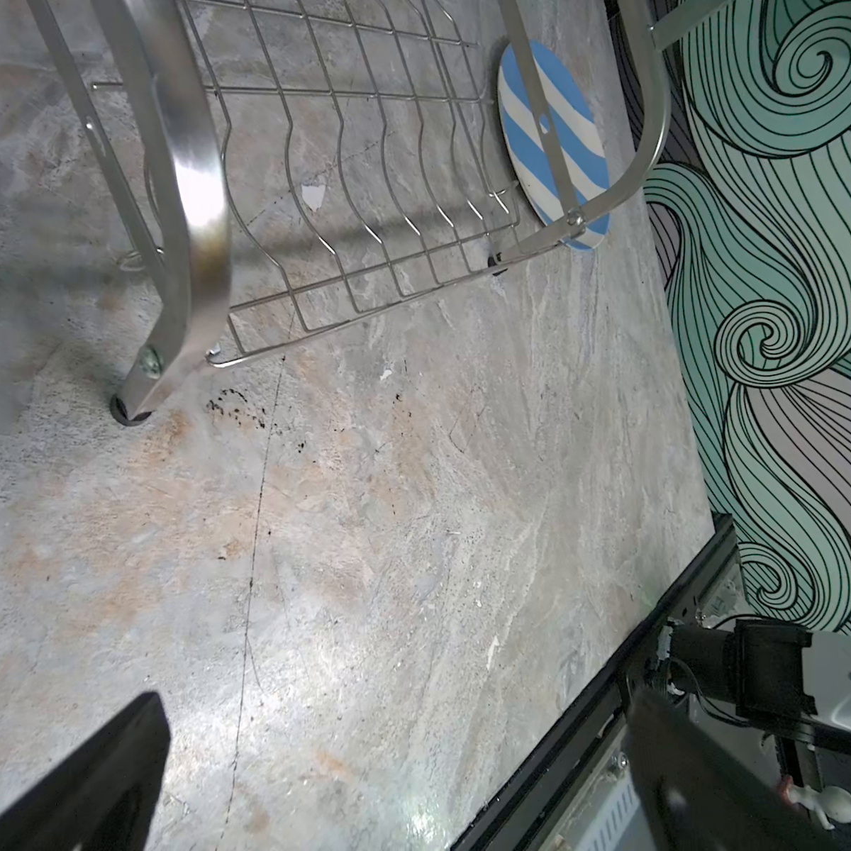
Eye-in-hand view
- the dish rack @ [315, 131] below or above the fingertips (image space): above
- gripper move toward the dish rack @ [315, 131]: left 49 mm, then up 114 mm, then forward 291 mm
